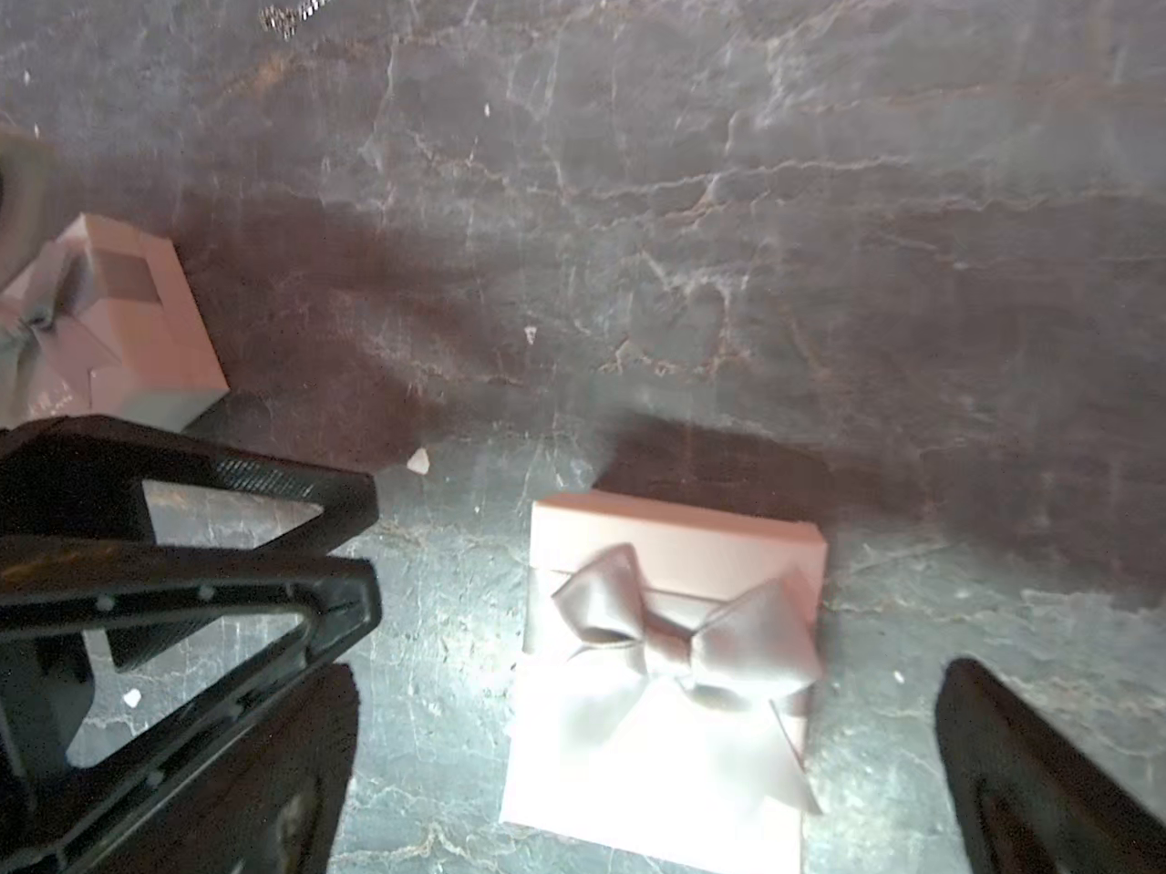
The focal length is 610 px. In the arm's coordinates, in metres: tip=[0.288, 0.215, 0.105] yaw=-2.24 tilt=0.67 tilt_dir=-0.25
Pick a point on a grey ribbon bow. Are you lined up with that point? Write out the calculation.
Grey ribbon bow: at (741, 664)
Going straight down, the gripper lands at: (710, 615)
Error right in the image ≈ 0.007 m
Error up in the image ≈ -0.009 m
Image right, in the arm's axes = (cos(yaw), sin(yaw)) = (cos(-2.24), sin(-2.24)) = (-0.620, -0.784)
Image up, in the arm's axes = (-sin(yaw), cos(yaw)) = (0.784, -0.620)
Move = error right * image right + error up * image up = 0.007 * (-0.620, -0.784) + (-0.009) * (0.784, -0.620) = (-0.011, 0.000) m
Target = tip + move = (0.288, 0.215) + (-0.011, 0.000) = (0.277, 0.215) m
Distance to move = sqrt((-0.011)^2 + 0.000^2) = 0.011 m
Lined up (within 0.02 m)? 0.011 < 0.02, so yes
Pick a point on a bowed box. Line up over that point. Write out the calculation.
Bowed box: at (656, 793)
Going straight down, the gripper lands at: (710, 615)
Error right in the image ≈ -0.014 m
Error up in the image ≈ -0.039 m
Image right, in the arm's axes = (cos(yaw), sin(yaw)) = (cos(-2.24), sin(-2.24)) = (-0.620, -0.784)
Image up, in the arm's axes = (-sin(yaw), cos(yaw)) = (0.784, -0.620)
Move = error right * image right + error up * image up = -0.014 * (-0.620, -0.784) + (-0.039) * (0.784, -0.620) = (-0.022, 0.035) m
Target = tip + move = (0.288, 0.215) + (-0.022, 0.035) = (0.266, 0.250) m
Distance to move = sqrt((-0.022)^2 + 0.035^2) = 0.041 m
Already lined up (within 0.02 m)? 0.041 >= 0.02, so no
